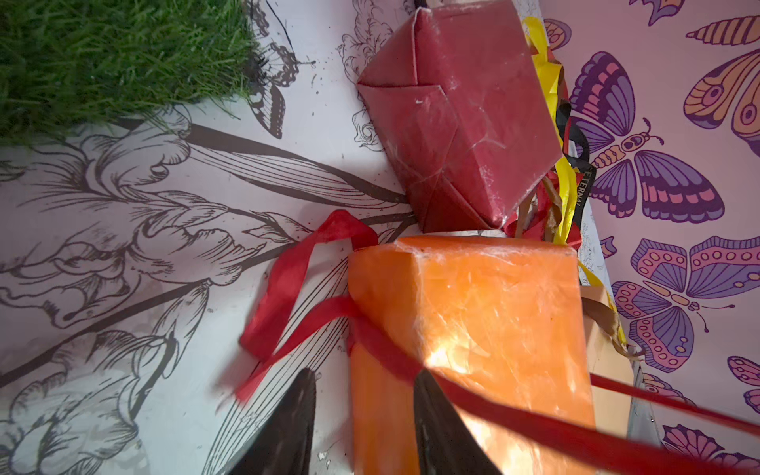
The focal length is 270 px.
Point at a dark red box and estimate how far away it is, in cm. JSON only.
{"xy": [457, 111], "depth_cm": 16.5}
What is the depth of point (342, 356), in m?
0.178
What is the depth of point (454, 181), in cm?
18.4
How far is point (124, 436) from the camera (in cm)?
11.5
